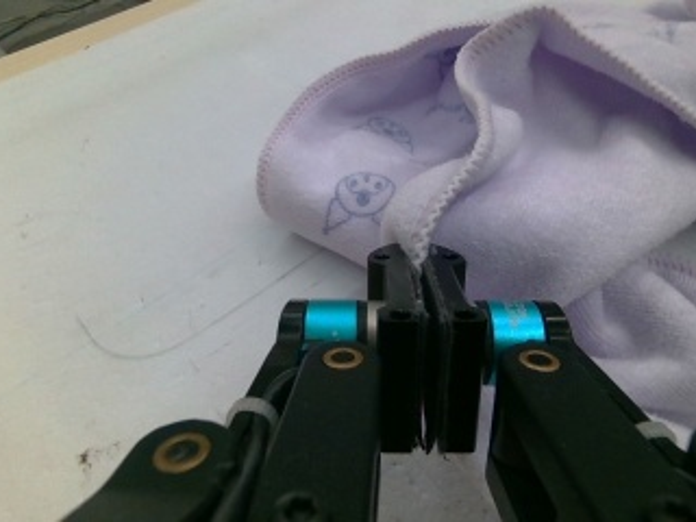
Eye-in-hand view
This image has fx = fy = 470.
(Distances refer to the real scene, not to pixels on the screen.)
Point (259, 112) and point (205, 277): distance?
10.6 cm
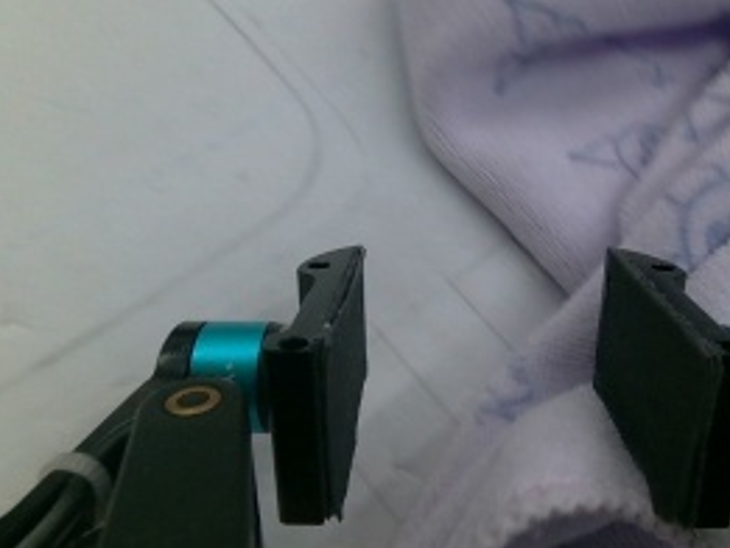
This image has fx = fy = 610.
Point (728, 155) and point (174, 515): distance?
11.5 cm
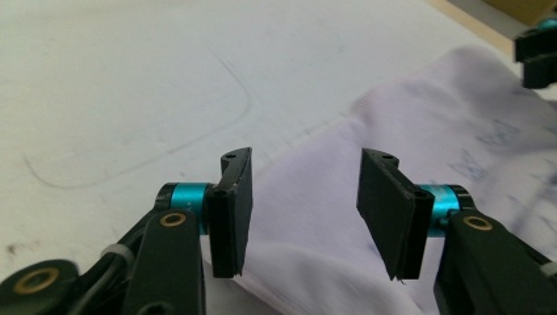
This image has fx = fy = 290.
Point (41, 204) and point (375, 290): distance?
17.9 cm
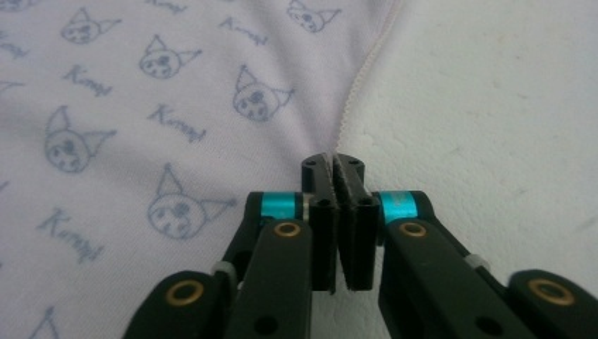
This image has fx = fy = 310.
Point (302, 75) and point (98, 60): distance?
10.4 cm
